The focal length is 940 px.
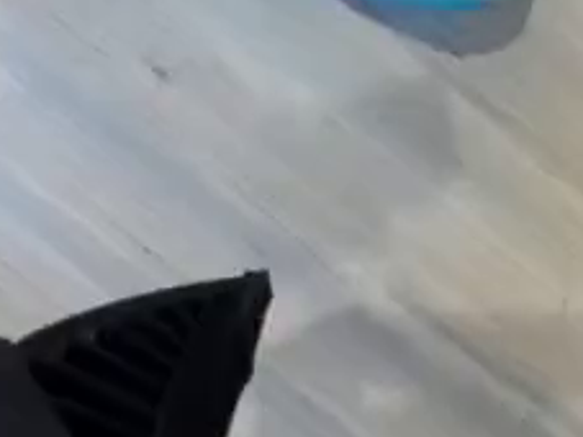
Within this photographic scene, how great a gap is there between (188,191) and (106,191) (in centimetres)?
3.4

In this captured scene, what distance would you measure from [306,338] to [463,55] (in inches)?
5.67

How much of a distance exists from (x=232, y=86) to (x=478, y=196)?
0.389 feet

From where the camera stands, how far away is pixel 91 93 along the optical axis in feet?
1.398

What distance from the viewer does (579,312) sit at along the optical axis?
0.410 meters

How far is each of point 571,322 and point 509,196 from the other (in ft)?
0.209

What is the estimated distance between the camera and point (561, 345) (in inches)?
16.15

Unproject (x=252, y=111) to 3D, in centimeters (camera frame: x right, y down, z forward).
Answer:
(-1.6, -4.7, 42.2)

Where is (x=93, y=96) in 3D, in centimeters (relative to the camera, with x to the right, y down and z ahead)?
(-8.2, -5.2, 42.6)

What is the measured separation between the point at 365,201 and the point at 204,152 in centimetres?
7.3

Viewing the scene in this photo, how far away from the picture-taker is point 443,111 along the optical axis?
1.368 ft

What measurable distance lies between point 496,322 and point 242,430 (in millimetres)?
120

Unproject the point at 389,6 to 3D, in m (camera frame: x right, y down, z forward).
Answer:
(0.044, -0.095, 0.420)

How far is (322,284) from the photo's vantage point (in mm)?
418

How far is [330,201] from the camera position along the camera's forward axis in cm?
41.9

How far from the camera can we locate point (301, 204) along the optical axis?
419 millimetres

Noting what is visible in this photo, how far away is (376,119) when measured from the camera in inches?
16.49

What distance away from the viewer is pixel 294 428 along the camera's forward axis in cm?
41.6
